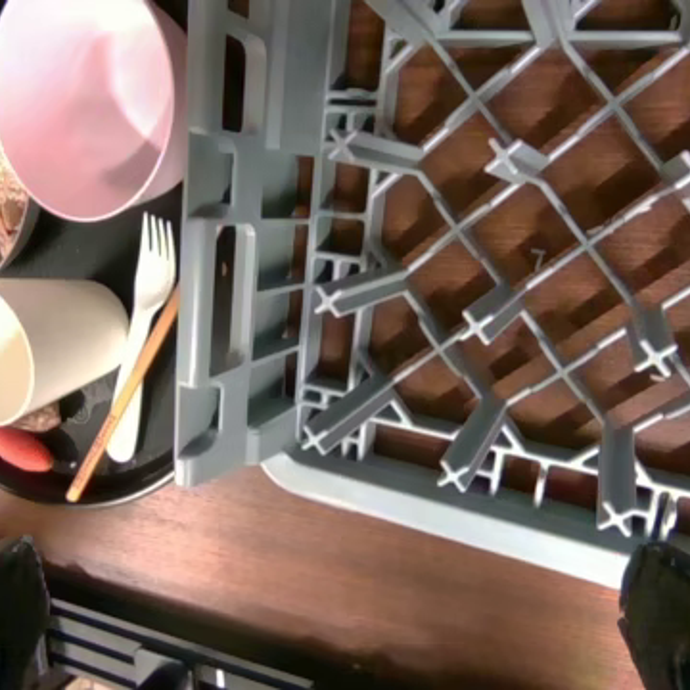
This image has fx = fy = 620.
The estimated depth of the carrot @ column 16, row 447 from the camera is 41.3 centimetres.
The lateral shift required before the jaws line up with the carrot is 21.5 centimetres left.
